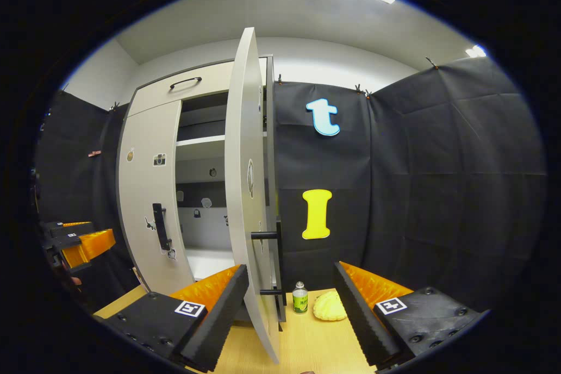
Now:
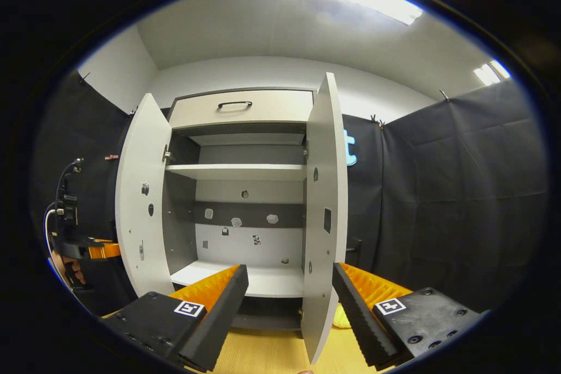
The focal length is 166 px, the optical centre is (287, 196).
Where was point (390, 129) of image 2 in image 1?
[377, 99]
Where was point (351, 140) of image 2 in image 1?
[333, 110]
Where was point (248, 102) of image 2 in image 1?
[197, 78]
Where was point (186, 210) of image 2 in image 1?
hidden
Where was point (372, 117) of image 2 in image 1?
[357, 87]
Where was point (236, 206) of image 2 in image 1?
[204, 186]
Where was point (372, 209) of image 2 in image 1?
[360, 183]
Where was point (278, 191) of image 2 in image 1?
hidden
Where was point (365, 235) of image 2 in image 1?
[353, 213]
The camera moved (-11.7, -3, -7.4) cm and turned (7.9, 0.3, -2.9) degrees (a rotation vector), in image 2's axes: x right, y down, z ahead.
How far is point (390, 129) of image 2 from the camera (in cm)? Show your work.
In image 1: (377, 99)
Lens distortion: too large to triangulate
Estimated depth ~ 74.0 cm
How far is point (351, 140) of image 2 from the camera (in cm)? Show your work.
In image 1: (333, 110)
Lens distortion: too large to triangulate
Estimated depth ~ 77.6 cm
